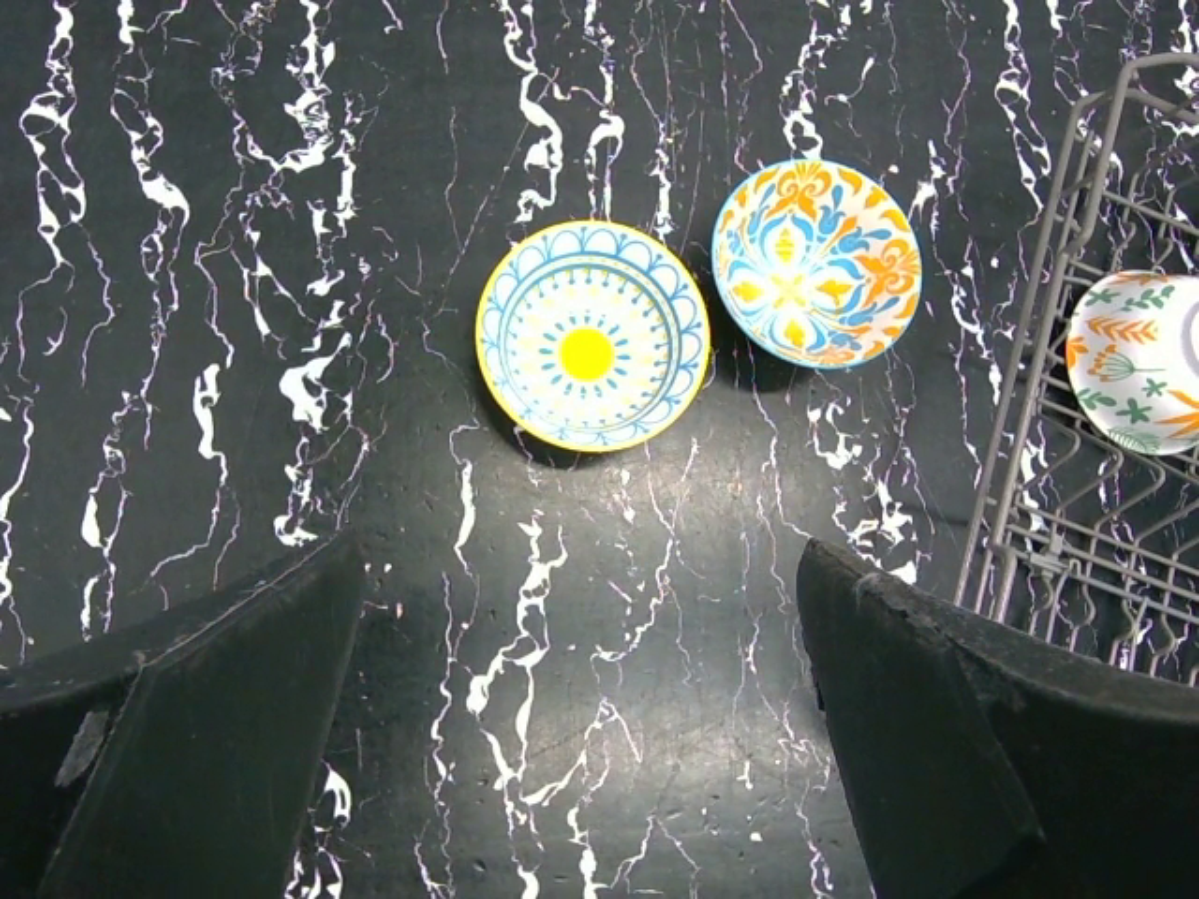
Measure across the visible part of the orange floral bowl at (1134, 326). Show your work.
Actual size ≈ 11.2 cm
Edge pixels: (1132, 272), (1132, 450)
Size in the image = 450 − 272 = 178 px
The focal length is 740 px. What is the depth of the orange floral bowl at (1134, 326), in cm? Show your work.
Depth = focal length × actual size ÷ size in the image = 740 × 11.2 ÷ 178 = 46.6 cm
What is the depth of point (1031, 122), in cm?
49.7
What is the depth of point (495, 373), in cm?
37.5
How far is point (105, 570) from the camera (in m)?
0.386
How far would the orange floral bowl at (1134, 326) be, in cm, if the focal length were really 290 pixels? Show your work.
Depth = focal length × actual size ÷ size in the image = 290 × 11.2 ÷ 178 = 18.2 cm
